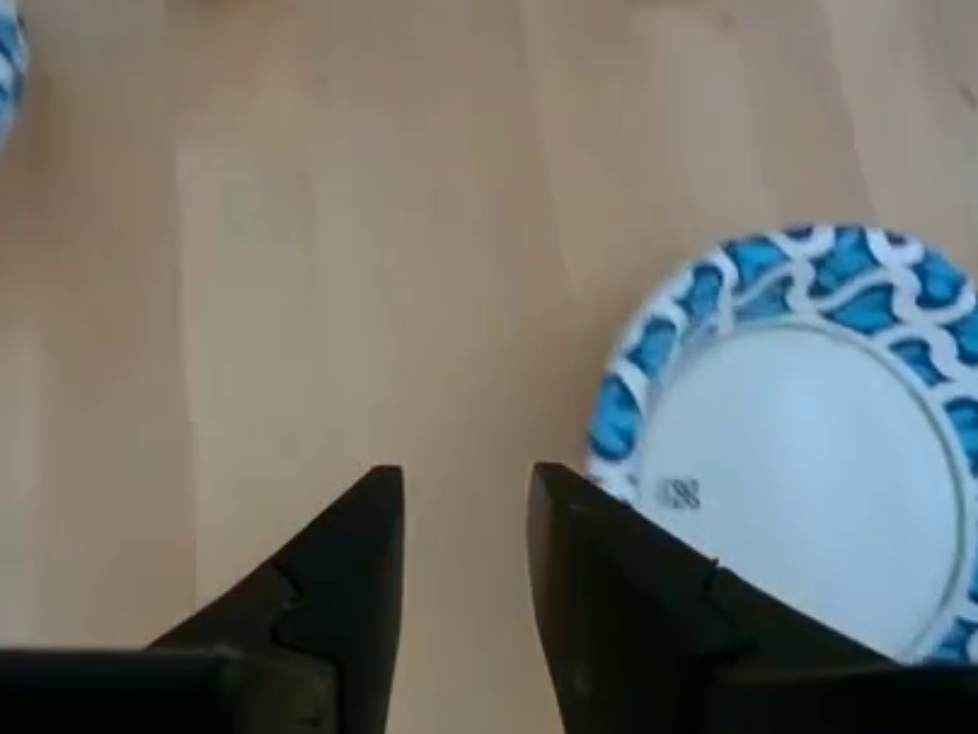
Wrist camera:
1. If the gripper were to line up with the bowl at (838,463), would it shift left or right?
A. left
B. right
B
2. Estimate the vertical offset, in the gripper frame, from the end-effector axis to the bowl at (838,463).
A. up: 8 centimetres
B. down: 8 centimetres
B
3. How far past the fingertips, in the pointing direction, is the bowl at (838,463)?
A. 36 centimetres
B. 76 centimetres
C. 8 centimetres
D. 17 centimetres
D
